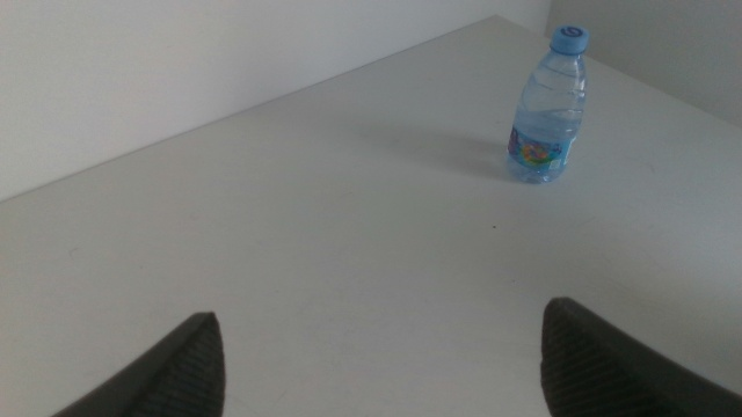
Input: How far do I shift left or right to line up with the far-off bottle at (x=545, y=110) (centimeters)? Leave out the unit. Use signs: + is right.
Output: +16.7
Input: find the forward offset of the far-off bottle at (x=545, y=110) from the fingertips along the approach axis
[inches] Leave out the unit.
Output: 16.2
